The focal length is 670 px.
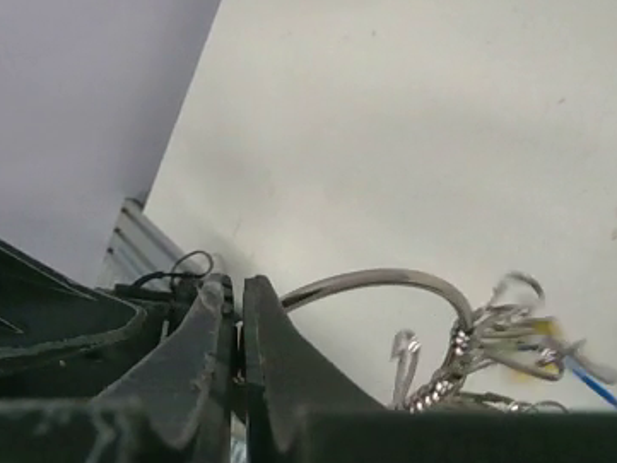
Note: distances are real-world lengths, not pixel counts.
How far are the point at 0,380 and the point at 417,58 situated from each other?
41.0 cm

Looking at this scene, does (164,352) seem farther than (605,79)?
No

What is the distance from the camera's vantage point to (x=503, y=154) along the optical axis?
44.6 cm

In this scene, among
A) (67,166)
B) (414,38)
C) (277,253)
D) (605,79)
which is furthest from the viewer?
(67,166)

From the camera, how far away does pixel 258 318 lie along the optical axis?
0.113m

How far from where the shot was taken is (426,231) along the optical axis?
1.580 ft

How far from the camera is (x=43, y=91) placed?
2.497ft

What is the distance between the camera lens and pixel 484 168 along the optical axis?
45.5cm

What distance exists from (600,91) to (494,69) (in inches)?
3.15

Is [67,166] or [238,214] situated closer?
[238,214]

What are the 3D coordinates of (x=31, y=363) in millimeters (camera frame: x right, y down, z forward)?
(-82, 39, 191)

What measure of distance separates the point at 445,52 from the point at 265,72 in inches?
9.10

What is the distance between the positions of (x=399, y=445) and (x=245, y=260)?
61.0 cm

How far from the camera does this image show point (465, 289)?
17.62 inches

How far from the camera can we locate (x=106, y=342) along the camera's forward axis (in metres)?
0.196

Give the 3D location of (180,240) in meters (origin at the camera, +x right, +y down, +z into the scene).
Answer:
(-0.145, 0.009, 0.742)

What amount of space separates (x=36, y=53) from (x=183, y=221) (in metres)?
0.261

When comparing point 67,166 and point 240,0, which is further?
point 67,166

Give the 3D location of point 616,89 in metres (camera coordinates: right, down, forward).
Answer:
(0.177, -0.082, 0.398)

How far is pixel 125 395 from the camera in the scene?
0.258 ft

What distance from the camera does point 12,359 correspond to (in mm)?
190

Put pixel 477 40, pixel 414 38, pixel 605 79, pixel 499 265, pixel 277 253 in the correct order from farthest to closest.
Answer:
pixel 277 253, pixel 414 38, pixel 477 40, pixel 499 265, pixel 605 79

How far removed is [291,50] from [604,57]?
12.57 inches
